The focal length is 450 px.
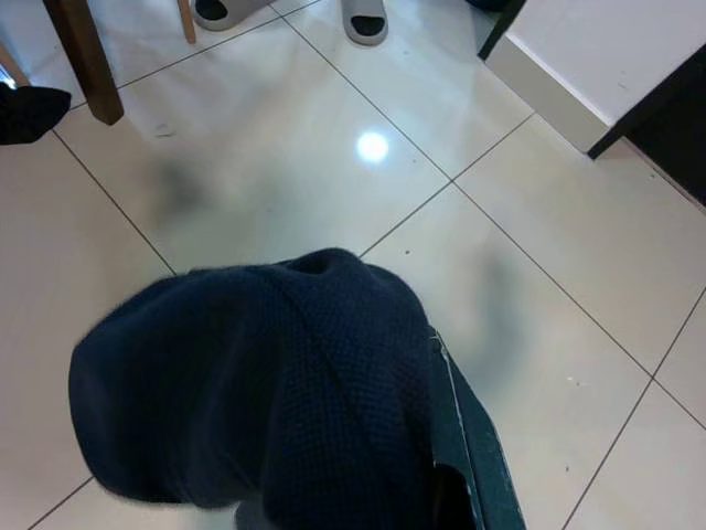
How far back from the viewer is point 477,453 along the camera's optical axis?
67 millimetres

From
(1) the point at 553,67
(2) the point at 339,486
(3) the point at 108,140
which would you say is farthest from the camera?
(1) the point at 553,67

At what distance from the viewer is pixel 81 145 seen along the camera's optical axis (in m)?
0.85

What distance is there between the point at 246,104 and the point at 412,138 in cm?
37.1

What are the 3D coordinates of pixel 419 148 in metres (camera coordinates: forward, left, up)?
(1.025, -0.147, 0.263)

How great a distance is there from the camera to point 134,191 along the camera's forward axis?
0.84 m

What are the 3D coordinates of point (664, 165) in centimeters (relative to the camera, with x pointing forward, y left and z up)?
(115.6, -79.9, 25.6)

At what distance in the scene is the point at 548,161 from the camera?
110.5cm

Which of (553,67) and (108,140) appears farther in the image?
(553,67)

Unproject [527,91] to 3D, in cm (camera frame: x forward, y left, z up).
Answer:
(114.2, -43.9, 44.0)

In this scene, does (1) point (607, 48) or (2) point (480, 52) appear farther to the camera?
(2) point (480, 52)

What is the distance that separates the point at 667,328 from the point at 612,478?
367 mm

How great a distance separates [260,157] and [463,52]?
0.65m

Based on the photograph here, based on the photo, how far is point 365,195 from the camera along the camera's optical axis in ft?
3.10

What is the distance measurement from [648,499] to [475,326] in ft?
1.47

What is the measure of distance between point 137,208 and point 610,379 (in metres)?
0.98

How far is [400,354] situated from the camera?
0.07m

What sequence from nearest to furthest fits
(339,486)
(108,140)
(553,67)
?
(339,486), (108,140), (553,67)

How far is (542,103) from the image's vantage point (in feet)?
3.73

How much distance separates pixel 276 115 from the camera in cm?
96.5

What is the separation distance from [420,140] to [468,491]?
103.2cm

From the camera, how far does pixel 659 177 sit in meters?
1.17
